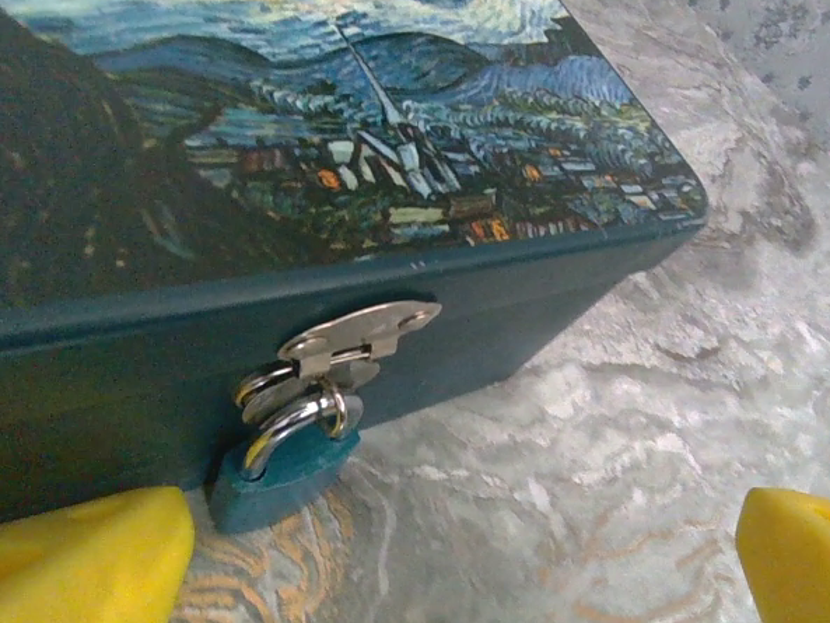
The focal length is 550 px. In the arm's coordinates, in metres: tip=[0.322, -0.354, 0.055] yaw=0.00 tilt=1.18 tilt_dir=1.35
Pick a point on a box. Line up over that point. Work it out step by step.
Box: at (241, 165)
Going straight down, the gripper lands at: (384, 568)
Offset right in the image ≈ -0.049 m
Offset up in the image ≈ 0.024 m
Image right, in the arm's axes = (cos(yaw), sin(yaw)) = (cos(0.00), sin(0.00)) = (1.000, 0.000)
Image up, in the arm's axes = (-sin(yaw), cos(yaw)) = (0.000, 1.000)
Move = offset right × image right + offset up × image up = -0.049 × (1.000, 0.000) + 0.024 × (0.000, 1.000) = (-0.049, 0.024) m
Target = tip + move = (0.322, -0.354) + (-0.049, 0.024) = (0.273, -0.330) m
Distance to move = √((-0.049)² + 0.024²) = 0.055 m
Lined up to begin with (within 0.02 m)? 0.055 ≥ 0.02, so no
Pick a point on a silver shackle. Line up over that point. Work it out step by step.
Silver shackle: at (331, 409)
Going straight down, the gripper lands at: (384, 568)
Offset right in the image ≈ -0.026 m
Offset up in the image ≈ 0.012 m
Image right, in the arm's axes = (cos(yaw), sin(yaw)) = (cos(0.00), sin(0.00)) = (1.000, 0.000)
Image up, in the arm's axes = (-sin(yaw), cos(yaw)) = (0.000, 1.000)
Move = offset right × image right + offset up × image up = -0.026 × (1.000, 0.000) + 0.012 × (0.000, 1.000) = (-0.026, 0.012) m
Target = tip + move = (0.322, -0.354) + (-0.026, 0.012) = (0.296, -0.342) m
Distance to move = √((-0.026)² + 0.012²) = 0.029 m
Lined up to begin with (within 0.02 m)? 0.029 ≥ 0.02, so no
